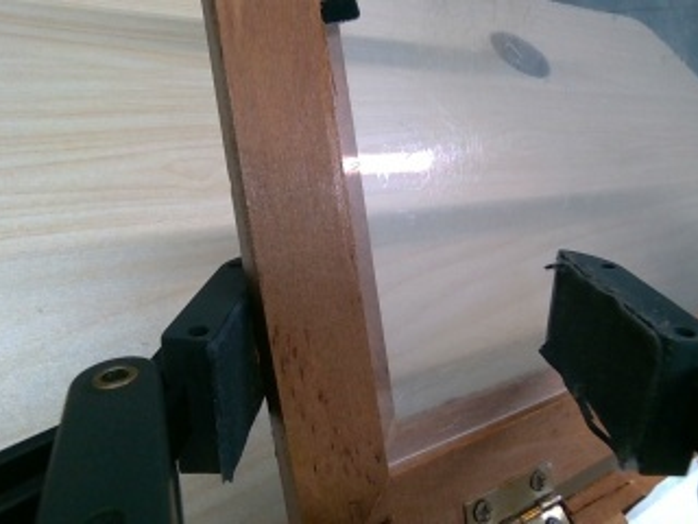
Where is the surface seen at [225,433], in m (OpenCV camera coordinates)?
(-0.018, 0.026, 0.072)

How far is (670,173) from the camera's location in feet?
1.02

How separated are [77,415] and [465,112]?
0.822ft

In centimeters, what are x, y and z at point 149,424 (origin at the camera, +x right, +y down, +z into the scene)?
(-2.4, 2.0, 5.8)

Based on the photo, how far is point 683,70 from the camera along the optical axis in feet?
1.45

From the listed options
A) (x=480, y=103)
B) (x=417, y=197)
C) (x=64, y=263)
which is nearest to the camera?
(x=64, y=263)

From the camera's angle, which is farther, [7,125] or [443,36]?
[443,36]

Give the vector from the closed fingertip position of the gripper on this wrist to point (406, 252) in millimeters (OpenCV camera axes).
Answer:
(8, -11, 79)

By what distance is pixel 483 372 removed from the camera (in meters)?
0.17

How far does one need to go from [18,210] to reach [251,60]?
11.2 cm

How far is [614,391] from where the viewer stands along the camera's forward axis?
77 millimetres

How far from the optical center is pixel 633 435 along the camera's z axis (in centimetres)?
7.1

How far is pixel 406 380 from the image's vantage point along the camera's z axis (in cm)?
15.8

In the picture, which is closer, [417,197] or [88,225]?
[88,225]

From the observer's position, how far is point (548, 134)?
11.17 inches

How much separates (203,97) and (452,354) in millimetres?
146

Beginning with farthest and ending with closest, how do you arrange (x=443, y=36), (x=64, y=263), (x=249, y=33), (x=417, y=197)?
(x=443, y=36) → (x=417, y=197) → (x=64, y=263) → (x=249, y=33)

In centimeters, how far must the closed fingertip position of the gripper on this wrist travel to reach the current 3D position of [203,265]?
7.9

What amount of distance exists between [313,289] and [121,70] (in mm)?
165

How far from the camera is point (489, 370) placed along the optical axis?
0.565 ft

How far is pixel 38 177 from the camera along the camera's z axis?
15.7 cm

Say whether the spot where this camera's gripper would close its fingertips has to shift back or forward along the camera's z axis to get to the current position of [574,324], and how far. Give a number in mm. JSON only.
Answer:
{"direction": "back", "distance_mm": 23}

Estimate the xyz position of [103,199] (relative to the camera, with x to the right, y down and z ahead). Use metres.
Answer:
(-0.080, -0.020, 0.160)

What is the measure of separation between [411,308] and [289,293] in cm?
10.5

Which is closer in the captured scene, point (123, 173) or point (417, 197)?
point (123, 173)

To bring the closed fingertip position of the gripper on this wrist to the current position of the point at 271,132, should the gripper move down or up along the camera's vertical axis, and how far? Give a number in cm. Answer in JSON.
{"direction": "up", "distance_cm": 2.9}

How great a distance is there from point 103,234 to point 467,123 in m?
0.19
